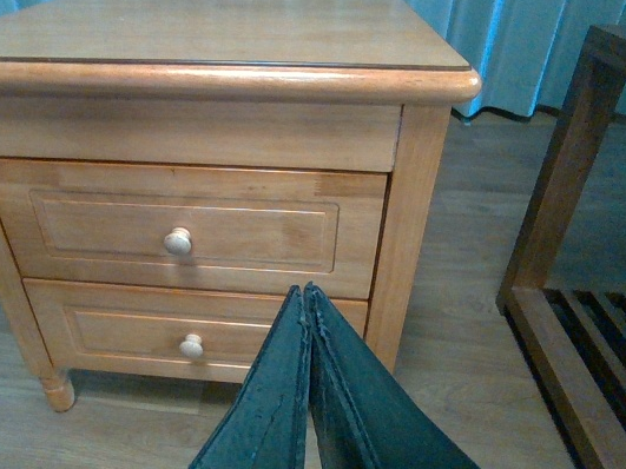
**Are the gripper fingertips closer than 260 mm to the drawer @ (269, 230)? Return a boolean.**
False

**Robot self-check: advance 500 mm in gripper direction; still short of the round knob @ (177, 242)? Return a boolean.**
False

**How much left-right adjustment before the fingers are lined up with the round knob @ (177, 242)? Roughly is fine.**
Left: 80 mm

